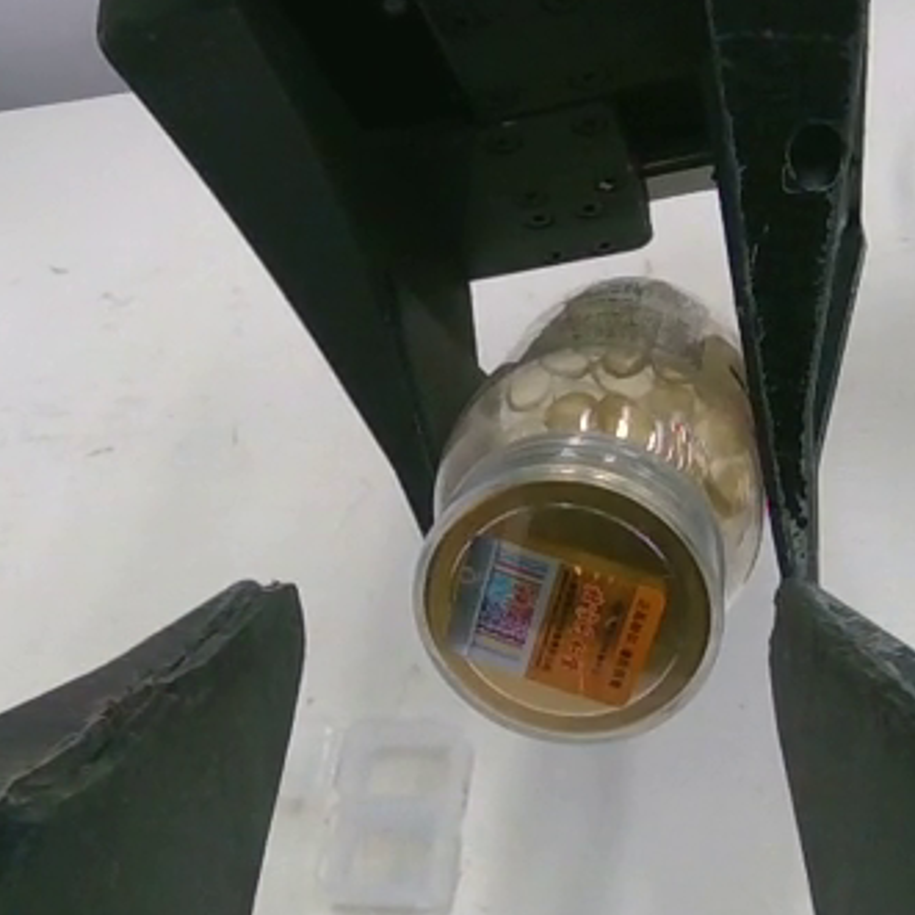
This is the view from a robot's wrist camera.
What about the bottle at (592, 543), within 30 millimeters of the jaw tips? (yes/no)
yes

